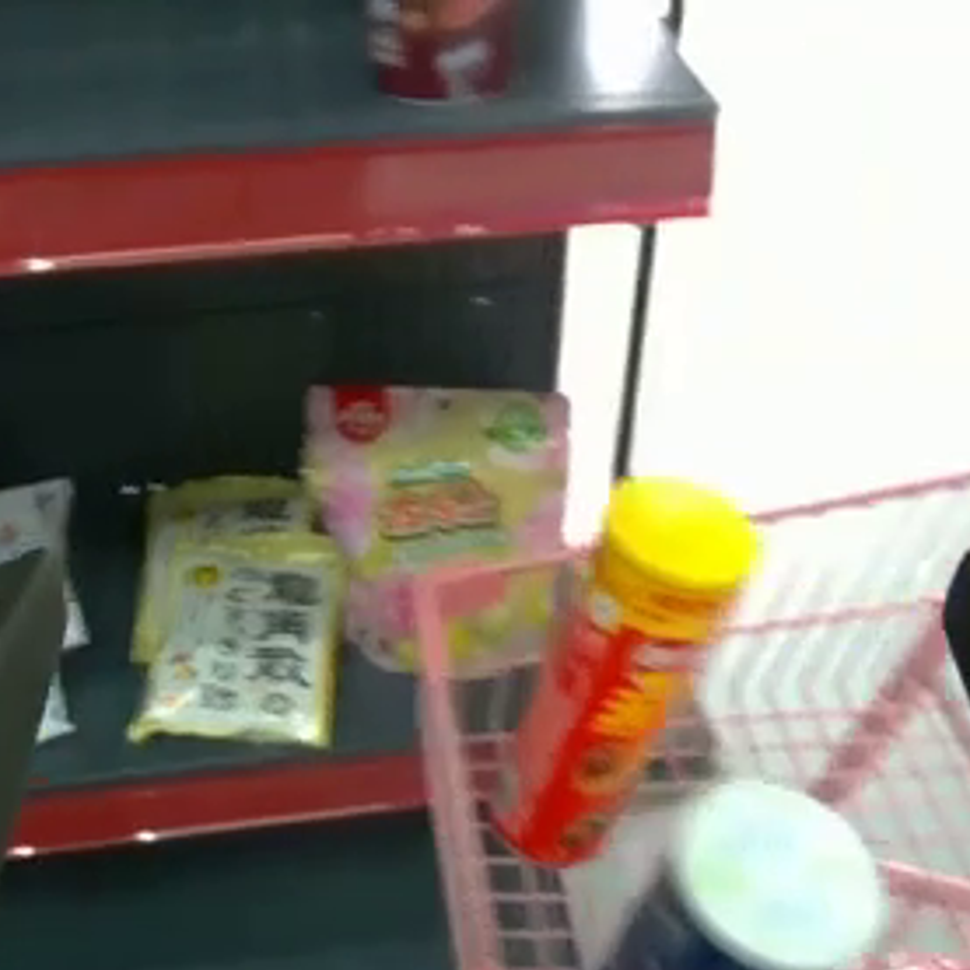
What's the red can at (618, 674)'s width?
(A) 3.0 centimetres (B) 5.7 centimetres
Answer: (B) 5.7 centimetres
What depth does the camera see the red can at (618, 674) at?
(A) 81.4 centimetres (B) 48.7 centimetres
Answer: (B) 48.7 centimetres
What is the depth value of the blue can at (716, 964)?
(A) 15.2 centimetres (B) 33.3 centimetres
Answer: (B) 33.3 centimetres
